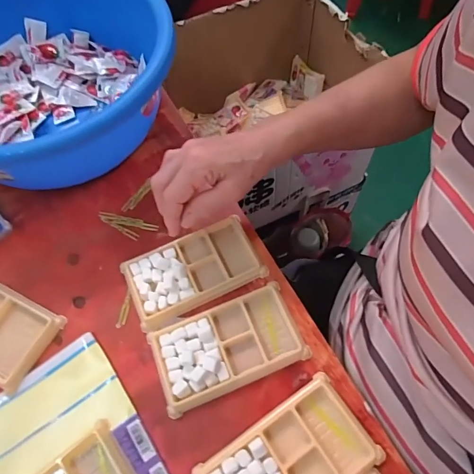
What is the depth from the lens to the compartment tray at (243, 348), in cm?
34.8
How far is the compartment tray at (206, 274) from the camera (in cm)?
38.6
